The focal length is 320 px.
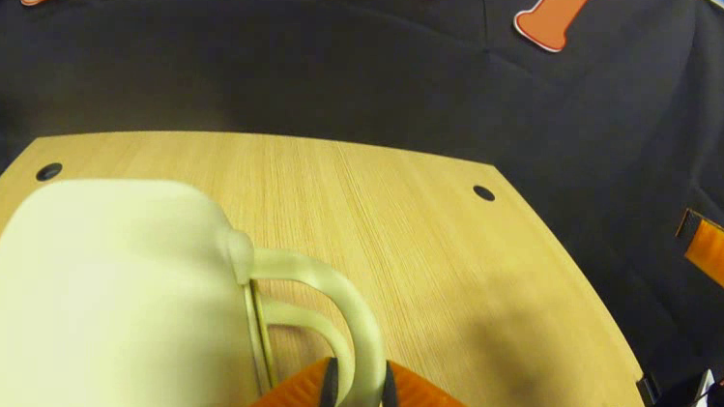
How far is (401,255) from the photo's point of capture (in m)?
0.454

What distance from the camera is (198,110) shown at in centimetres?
50.5

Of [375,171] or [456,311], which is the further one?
[375,171]

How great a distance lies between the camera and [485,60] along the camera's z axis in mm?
532

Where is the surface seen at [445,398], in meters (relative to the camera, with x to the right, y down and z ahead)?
(0.033, 0.086, 0.096)

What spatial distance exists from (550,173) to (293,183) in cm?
61.1

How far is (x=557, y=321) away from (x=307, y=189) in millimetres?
507

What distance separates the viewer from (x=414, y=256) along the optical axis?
459 mm

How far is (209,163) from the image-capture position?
1.739 ft

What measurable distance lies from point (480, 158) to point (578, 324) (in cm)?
52.7

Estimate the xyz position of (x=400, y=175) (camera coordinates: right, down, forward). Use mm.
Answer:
(81, -68, 645)

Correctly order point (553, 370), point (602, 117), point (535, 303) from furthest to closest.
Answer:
point (602, 117) > point (535, 303) > point (553, 370)

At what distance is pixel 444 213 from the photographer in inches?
22.48

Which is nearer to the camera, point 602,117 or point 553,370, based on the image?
point 553,370

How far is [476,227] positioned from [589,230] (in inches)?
17.90

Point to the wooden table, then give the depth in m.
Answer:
[420, 245], 0.483 m

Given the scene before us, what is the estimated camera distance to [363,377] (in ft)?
0.398

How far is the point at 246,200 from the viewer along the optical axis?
47.7cm

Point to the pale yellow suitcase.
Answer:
(101,303)
